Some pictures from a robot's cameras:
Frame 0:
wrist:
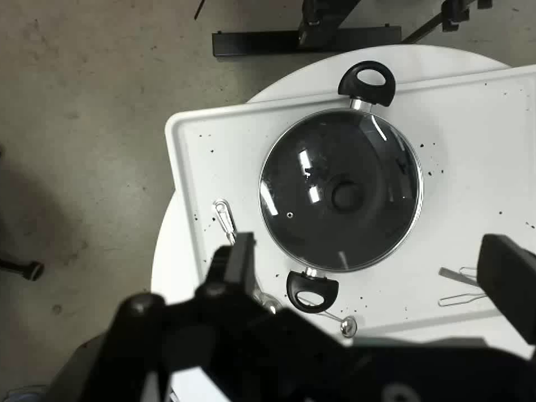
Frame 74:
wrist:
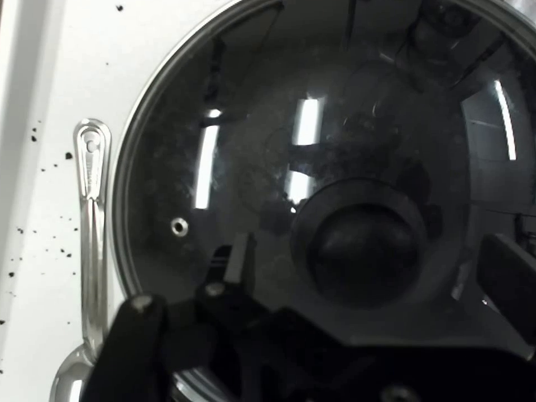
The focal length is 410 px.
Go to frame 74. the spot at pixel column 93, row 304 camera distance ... 35.9 cm
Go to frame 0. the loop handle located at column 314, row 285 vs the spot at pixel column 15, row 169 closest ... the loop handle located at column 314, row 285
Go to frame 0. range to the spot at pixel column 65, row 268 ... 160.3 cm
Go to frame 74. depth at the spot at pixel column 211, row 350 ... 11.6 cm
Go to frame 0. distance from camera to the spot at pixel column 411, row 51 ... 68.7 cm
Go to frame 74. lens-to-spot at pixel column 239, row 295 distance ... 11.4 cm
